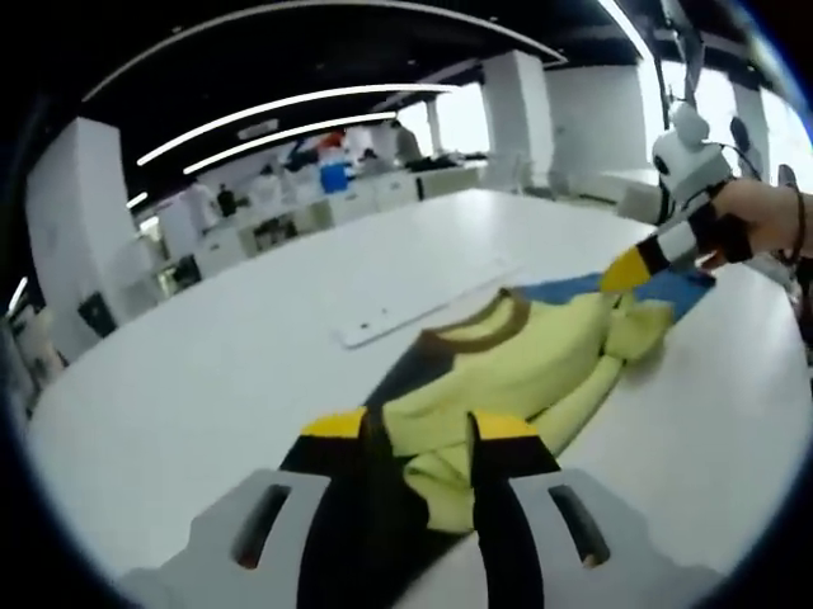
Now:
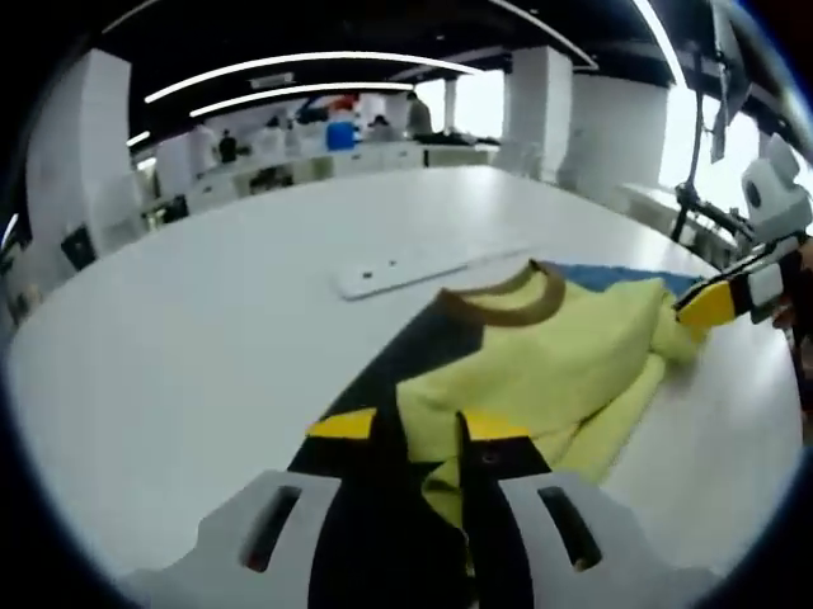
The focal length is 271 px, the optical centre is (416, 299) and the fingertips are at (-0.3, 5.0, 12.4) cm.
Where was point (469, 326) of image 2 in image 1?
[443, 356]
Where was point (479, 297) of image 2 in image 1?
[452, 331]
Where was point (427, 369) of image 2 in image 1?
[408, 392]
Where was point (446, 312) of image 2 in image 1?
[425, 348]
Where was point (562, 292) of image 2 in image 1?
[526, 313]
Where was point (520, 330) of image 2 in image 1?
[485, 352]
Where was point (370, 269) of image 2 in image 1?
[366, 320]
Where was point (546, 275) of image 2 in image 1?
[513, 300]
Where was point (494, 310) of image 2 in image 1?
[464, 340]
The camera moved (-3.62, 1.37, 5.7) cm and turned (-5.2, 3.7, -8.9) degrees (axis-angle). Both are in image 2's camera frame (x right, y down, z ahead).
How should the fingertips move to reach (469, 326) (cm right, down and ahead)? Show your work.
Same point in image 1: (443, 356)
Lens distortion: small
Without the rotation = (443, 356) rotated by (5.2, -3.7, 8.9) degrees = (418, 333)
Shift in x = 418 - 469 = -51 px
Pixels from centre = 418 - 416 = 2 px
Depth = (focal length * move right - pixels from centre * move ahead) / shift = (271 * (-3.62) - 2 * 5.7) / (-51) = (-981.02 - 11.4) / (-51) = -992.42 / (-51) = 19.5 cm
Right of the camera = (x - centre x) * depth / focal length = (469 - 416) * 19.5 / 271 = 3.8 cm
Down from the camera = (y - centre y) * depth / focal length = (326 - 299) * 19.5 / 271 = 1.9 cm
Offset = (right, down, depth) - fingertips = (3.8, 1.9, 19.5) - (-0.3, 5.0, 12.4) = (4.1, -3.1, 7.1) cm
Would closing now pinch that exact spot? no
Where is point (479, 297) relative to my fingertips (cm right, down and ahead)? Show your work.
Same point in image 1: (452, 331)
Lens distortion: small
Without the rotation = (452, 331) rotated by (5.2, -3.7, 8.9) degrees = (431, 310)
Shift in x = 431 - 479 = -48 px
Pixels from centre = 431 - 416 = 15 px
Depth = (focal length * move right - pixels from centre * move ahead) / shift = (271 * (-3.62) - 15 * 5.7) / (-48) = (-981.02 - 85.5) / (-48) = -1066.52 / (-48) = 22.2 cm
Right of the camera = (x - centre x) * depth / focal length = (479 - 416) * 22.2 / 271 = 5.2 cm
Down from the camera = (y - centre y) * depth / focal length = (297 - 299) * 22.2 / 271 = -0.2 cm
Offset = (right, down, depth) - fingertips = (5.2, -0.2, 22.2) - (-0.3, 5.0, 12.4) = (5.5, -5.2, 9.8) cm
Would closing now pinch that exact spot? no
